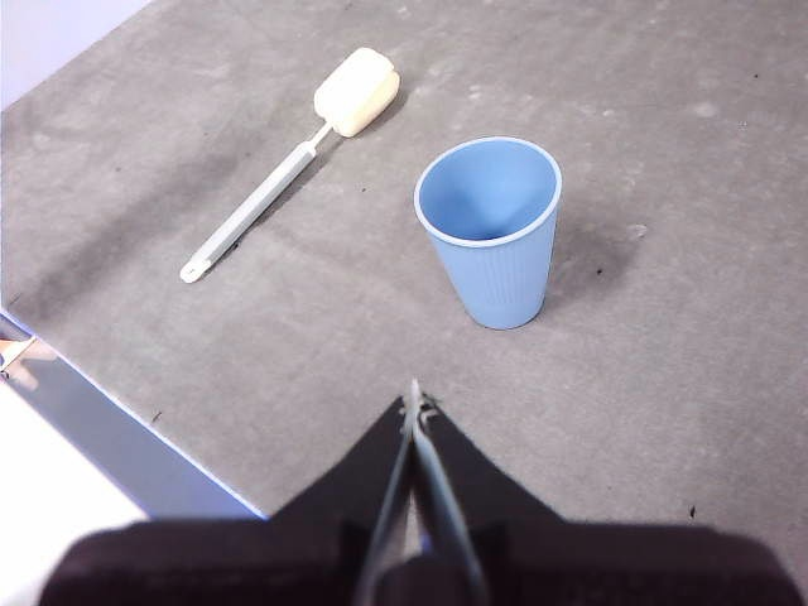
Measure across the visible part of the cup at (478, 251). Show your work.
Real size ≈ 11.3 cm
Edges: (469, 314), (495, 137)
Apparent size = √((495 − 469)² + (314 − 137)²) = 179 px
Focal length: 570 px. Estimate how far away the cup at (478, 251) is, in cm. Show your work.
Distance from the camera = focal length × real size / apparent size = 570 × 11.3 / 179 = 36.0 cm
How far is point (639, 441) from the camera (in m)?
0.32
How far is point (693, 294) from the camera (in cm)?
36.7
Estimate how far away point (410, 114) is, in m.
0.54
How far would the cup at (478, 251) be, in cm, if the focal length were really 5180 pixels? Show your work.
Distance from the camera = focal length × real size / apparent size = 5180 × 11.3 / 179 = 327.0 cm
